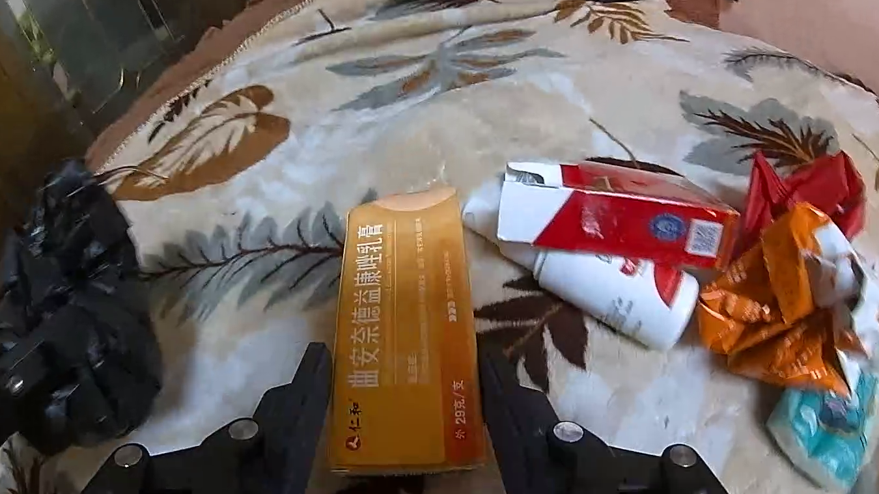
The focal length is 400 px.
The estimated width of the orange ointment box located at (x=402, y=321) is 4 cm.
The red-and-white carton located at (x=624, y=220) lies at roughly 12 cm from the camera.
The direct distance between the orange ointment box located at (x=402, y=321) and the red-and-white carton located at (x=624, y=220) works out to 8 cm.
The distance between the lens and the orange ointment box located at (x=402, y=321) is 13 cm.
